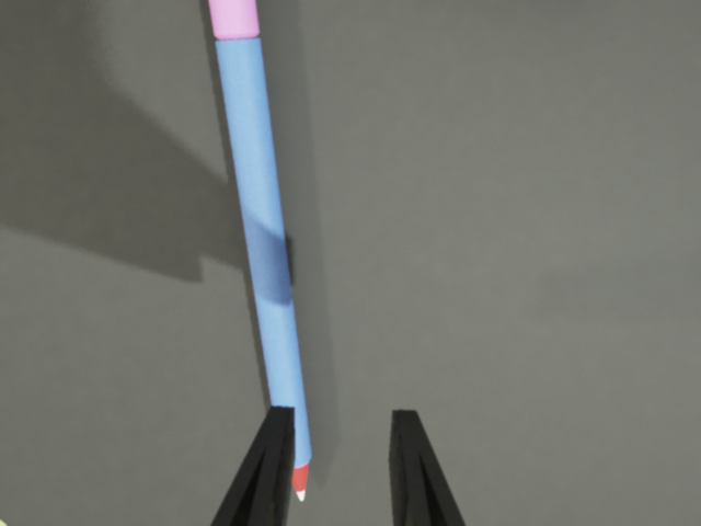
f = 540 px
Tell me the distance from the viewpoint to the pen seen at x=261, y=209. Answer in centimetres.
11.1
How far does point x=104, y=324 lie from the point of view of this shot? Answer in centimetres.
13.1
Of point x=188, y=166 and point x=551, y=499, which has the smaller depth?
point x=188, y=166
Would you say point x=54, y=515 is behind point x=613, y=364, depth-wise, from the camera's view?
yes
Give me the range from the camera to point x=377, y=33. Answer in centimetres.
10.4
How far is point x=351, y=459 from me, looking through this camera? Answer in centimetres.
14.8
